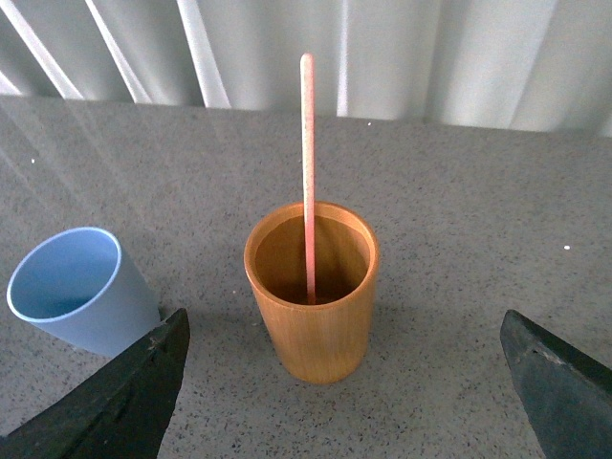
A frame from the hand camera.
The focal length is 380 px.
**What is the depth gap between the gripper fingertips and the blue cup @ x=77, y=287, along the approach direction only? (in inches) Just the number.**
6.8

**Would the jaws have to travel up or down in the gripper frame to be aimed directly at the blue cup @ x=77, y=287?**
down

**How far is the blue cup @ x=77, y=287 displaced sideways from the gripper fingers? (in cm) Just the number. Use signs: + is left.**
19.8

